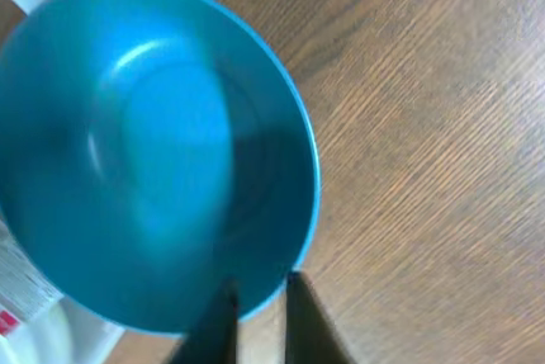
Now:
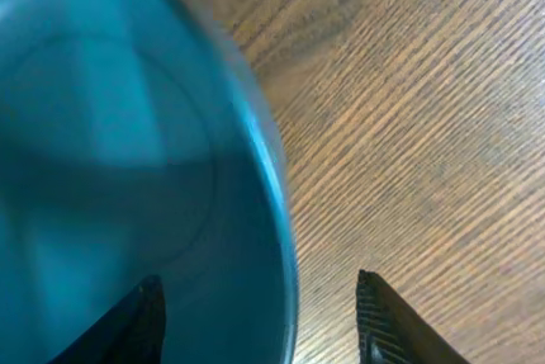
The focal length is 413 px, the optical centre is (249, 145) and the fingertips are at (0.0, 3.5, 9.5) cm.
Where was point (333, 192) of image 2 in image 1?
[336, 152]
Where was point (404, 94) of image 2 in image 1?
[373, 91]
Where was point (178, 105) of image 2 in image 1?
[242, 103]
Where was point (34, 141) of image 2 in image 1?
[148, 131]
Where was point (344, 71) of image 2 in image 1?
[338, 79]
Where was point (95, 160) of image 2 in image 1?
[187, 140]
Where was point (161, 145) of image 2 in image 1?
[231, 130]
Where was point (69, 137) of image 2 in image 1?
[171, 127]
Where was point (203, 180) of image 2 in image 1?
[256, 153]
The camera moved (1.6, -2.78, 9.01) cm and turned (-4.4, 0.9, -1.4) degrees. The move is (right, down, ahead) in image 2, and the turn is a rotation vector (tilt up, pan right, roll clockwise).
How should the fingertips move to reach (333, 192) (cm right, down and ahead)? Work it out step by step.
Same point in image 1: (336, 152)
Lens distortion: small
With the camera's turn undone = (336, 152) rotated by (4.4, -0.9, 1.4) degrees = (330, 122)
Disparity in y = 122 - 192 = -70 px
Pixels from centre = 122 - 145 = -23 px
Depth = (focal length * move down - pixels from centre * move ahead) / disparity = (413 * (-2.78) - (-23) * 9.01) / (-70) = (-1148.14 - (-207.23)) / (-70) = -940.91 / (-70) = 13.4 cm
Right of the camera = (x - centre x) * depth / focal length = (333 - 249) * 13.4 / 413 = 2.7 cm
Down from the camera = (y - centre y) * depth / focal length = (192 - 145) * 13.4 / 413 = 1.5 cm
Offset = (right, down, depth) - fingertips = (2.7, 1.5, 13.4) - (0.0, 3.5, 9.5) = (2.7, -2.0, 3.9) cm
If I closed now, would that point be between the fingertips? no
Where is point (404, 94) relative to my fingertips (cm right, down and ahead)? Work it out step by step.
Same point in image 1: (373, 91)
Lens distortion: small
With the camera's turn undone = (373, 91) rotated by (4.4, -0.9, 1.4) degrees = (369, 62)
Disparity in x = 369 - 404 = -35 px
Pixels from centre = 369 - 249 = 120 px
Depth = (focal length * move right - pixels from centre * move ahead) / disparity = (413 * 1.6 - 120 * 9.01) / (-35) = (660.8 - 1081.2) / (-35) = -420.4 / (-35) = 12.0 cm
Right of the camera = (x - centre x) * depth / focal length = (404 - 249) * 12.0 / 413 = 4.5 cm
Down from the camera = (y - centre y) * depth / focal length = (94 - 145) * 12.0 / 413 = -1.5 cm
Offset = (right, down, depth) - fingertips = (4.5, -1.5, 12.0) - (0.0, 3.5, 9.5) = (4.5, -5.0, 2.5) cm
If I closed now, would that point be between the fingertips? no
